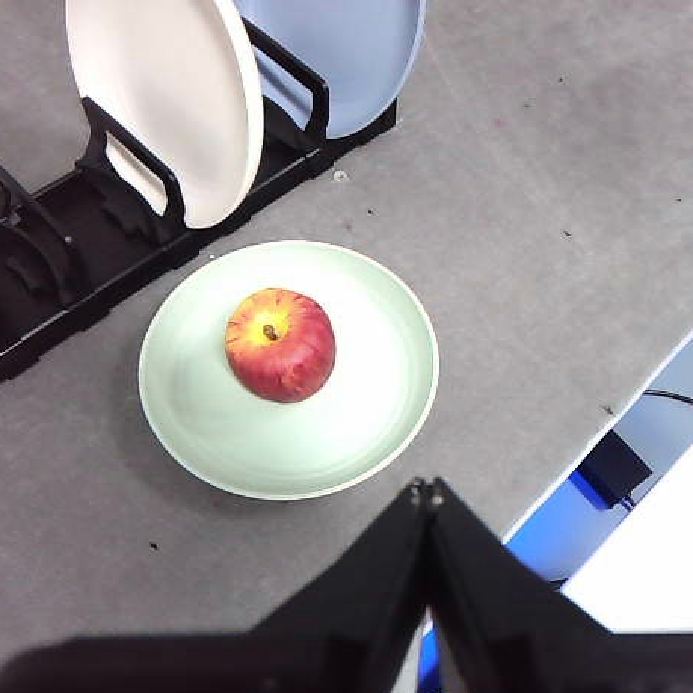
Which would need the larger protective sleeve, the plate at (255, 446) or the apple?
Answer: the plate
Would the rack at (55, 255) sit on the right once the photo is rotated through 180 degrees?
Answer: yes
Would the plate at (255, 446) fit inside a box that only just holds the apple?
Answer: no
